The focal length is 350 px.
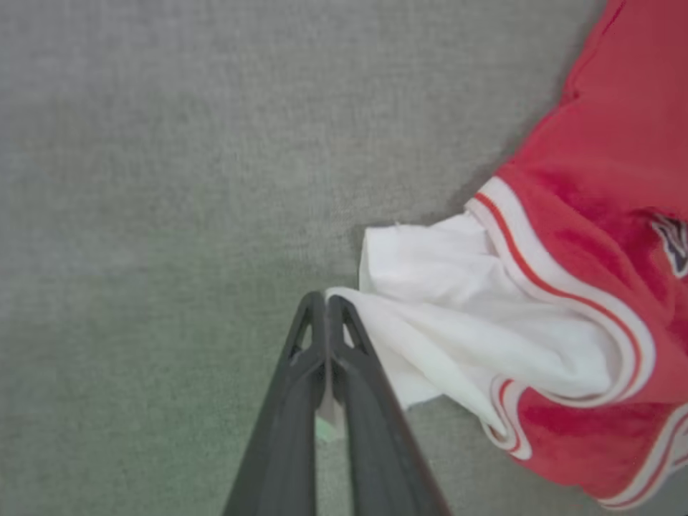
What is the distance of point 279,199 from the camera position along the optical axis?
13.8 cm

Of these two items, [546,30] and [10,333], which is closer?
[10,333]

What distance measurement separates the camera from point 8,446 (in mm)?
122

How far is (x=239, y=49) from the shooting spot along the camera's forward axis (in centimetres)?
13.8

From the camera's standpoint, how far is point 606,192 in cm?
14.6

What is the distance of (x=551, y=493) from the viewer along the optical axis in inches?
6.18

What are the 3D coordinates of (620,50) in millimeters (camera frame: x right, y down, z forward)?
(132, -99, 162)

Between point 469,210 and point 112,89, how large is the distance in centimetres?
15.1

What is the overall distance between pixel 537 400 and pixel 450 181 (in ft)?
0.302

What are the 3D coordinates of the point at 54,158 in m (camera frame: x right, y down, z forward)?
(-0.110, -0.038, 0.124)

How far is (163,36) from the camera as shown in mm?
133

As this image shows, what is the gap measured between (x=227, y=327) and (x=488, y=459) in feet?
0.403

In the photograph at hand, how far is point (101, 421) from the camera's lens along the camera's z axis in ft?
0.417

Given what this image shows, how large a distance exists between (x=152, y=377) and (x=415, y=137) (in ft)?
0.471

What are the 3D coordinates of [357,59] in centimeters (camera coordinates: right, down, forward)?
(0.6, -8.6, 14.7)

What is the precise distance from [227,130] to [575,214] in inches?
5.55

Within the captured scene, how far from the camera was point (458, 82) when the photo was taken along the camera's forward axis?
0.155 meters

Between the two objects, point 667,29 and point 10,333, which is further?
point 667,29

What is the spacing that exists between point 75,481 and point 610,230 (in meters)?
0.234

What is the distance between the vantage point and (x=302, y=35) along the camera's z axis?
0.143 meters
